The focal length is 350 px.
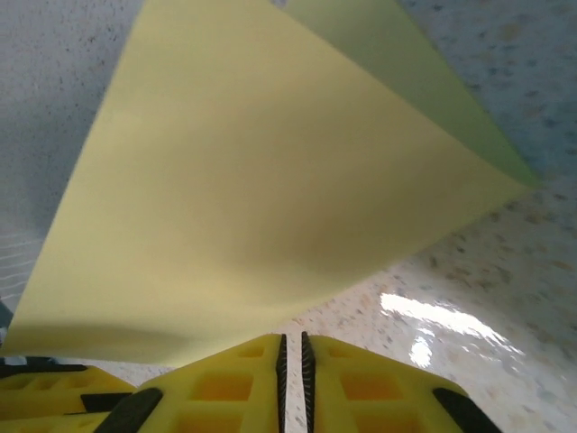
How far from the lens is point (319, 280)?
0.443ft

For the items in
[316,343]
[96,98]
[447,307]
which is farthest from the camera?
[96,98]

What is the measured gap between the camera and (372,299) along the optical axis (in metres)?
0.123

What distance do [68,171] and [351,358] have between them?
0.970ft

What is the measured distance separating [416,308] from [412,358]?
0.018 metres

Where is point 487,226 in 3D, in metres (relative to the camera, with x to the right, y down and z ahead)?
(0.054, 0.002, 0.096)

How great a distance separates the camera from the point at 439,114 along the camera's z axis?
0.327 ft

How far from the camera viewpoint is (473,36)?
0.090 meters

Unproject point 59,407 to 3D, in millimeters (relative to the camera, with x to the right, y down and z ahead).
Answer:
(-86, 70, 130)

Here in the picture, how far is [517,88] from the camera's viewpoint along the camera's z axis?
0.283ft

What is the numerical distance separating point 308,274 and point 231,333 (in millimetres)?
55

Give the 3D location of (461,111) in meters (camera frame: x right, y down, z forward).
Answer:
(0.047, -0.030, 0.096)

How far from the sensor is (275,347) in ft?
0.262

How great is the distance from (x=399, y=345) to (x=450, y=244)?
40 mm

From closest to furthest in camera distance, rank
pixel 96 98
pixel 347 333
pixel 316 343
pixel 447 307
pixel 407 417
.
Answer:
pixel 407 417 → pixel 316 343 → pixel 447 307 → pixel 347 333 → pixel 96 98

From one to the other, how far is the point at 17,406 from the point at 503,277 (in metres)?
0.169

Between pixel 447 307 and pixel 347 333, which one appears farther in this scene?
pixel 347 333

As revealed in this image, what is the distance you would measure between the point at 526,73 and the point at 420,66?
2.7 centimetres

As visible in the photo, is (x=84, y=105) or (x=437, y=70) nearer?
(x=437, y=70)

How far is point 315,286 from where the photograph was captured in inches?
5.40

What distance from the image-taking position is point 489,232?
96 millimetres

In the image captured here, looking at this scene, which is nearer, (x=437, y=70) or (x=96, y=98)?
(x=437, y=70)

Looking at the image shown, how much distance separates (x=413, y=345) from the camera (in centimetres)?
11.7
